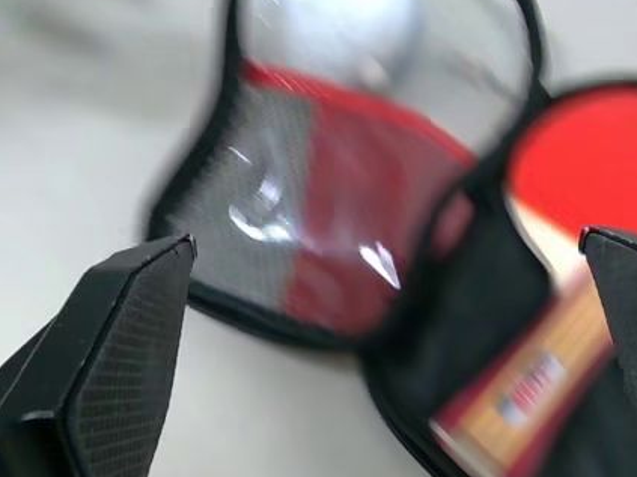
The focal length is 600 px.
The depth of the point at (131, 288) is 7.8 centimetres.
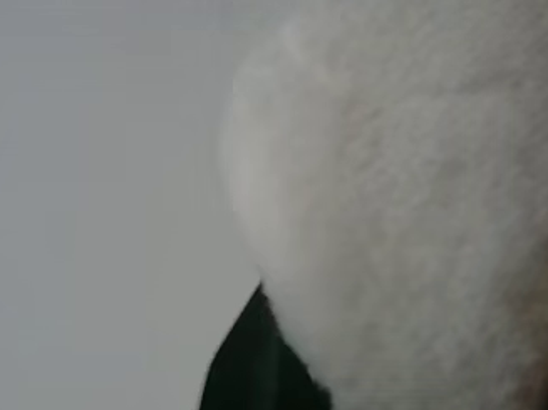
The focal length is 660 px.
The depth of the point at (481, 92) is 5.6 centimetres.
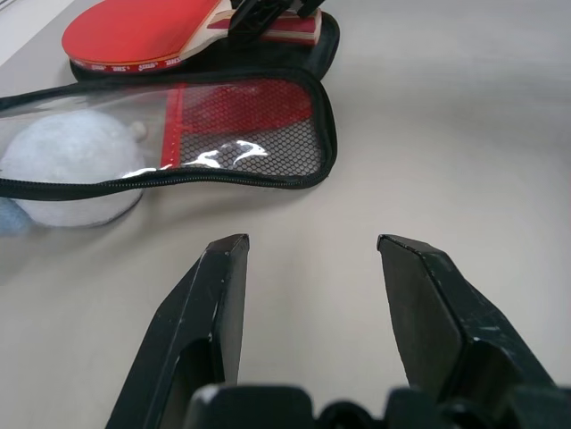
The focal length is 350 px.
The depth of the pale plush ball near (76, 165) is 20.5 centimetres.
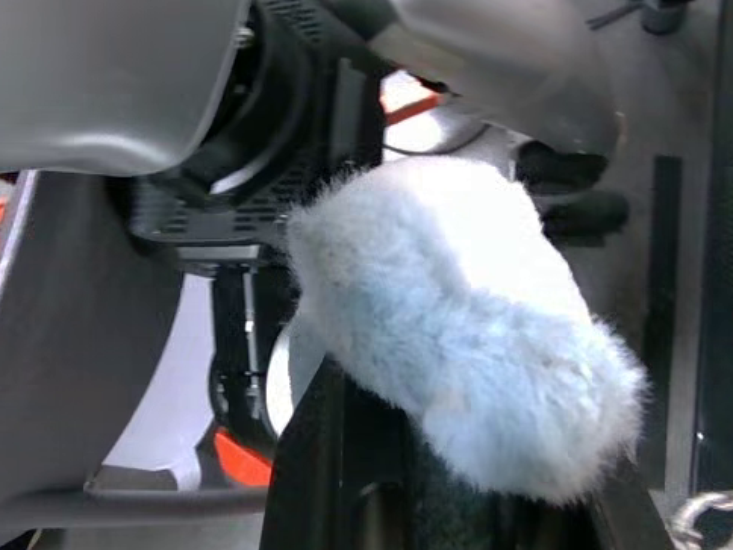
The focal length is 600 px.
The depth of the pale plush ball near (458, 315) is 6.3 centimetres.
